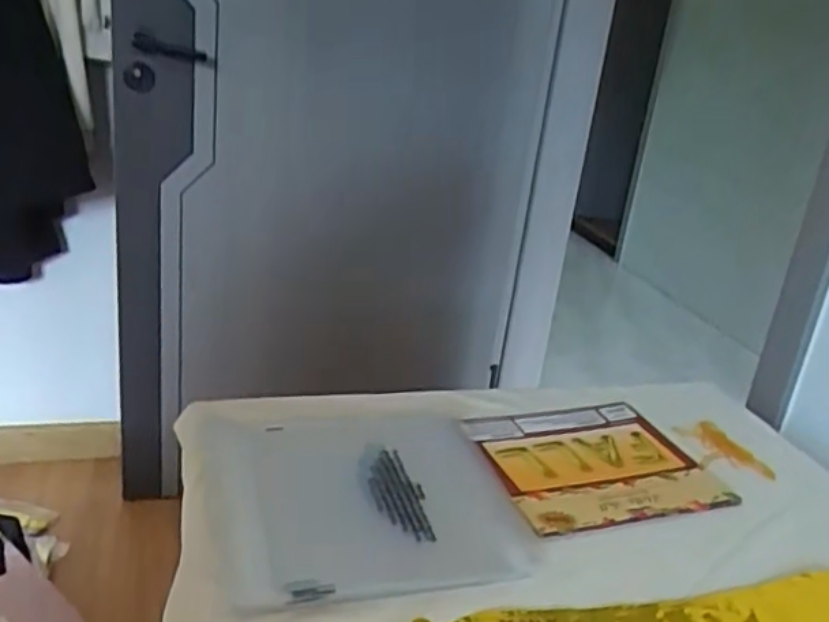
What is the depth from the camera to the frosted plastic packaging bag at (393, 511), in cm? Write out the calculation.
Opposite edges: (226, 563), (529, 531)
Actual size parallel to the image plane ≈ 23.2 cm
Apparent size = √((529 − 226)² + (563 − 531)²) = 305 px
Focal length ≈ 780 px
Distance = focal length × actual size / apparent size = 780 × 23.2 / 305 = 59.3 cm
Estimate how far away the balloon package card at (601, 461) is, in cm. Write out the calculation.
Opposite edges: (463, 422), (740, 501)
Actual size parallel to the image plane ≈ 25.2 cm
Apparent size = √((740 − 463)² + (501 − 422)²) = 288 px
Distance = focal length × actual size / apparent size = 780 × 25.2 / 288 = 68.2 cm
